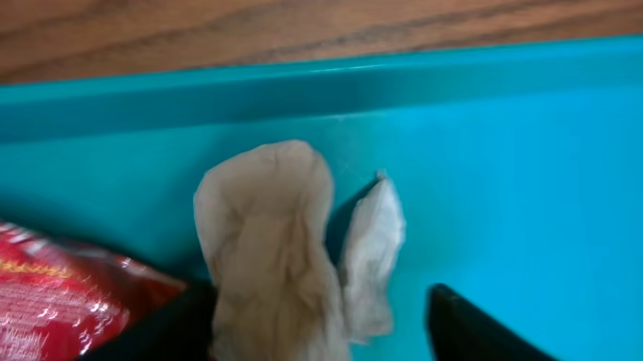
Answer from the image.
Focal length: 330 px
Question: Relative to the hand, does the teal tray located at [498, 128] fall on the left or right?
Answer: Confirmed: right.

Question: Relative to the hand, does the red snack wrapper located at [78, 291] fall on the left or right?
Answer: Confirmed: left.

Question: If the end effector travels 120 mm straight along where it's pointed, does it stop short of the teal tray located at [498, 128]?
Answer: Nope

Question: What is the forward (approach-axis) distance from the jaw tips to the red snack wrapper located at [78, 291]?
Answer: That'd be 0.6 cm.

